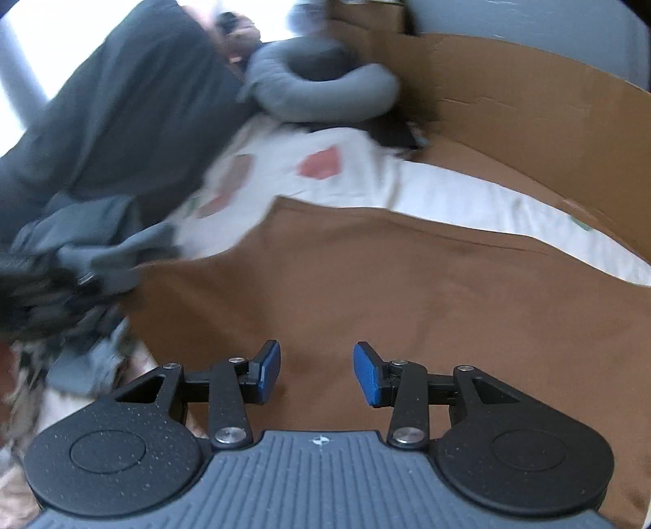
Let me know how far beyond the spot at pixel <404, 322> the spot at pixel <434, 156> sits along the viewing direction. About 21.4 cm
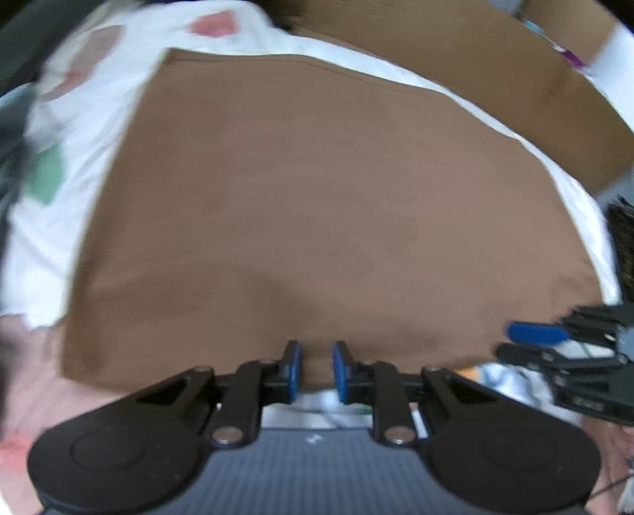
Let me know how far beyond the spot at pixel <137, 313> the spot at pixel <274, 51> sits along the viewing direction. About 16.1 cm
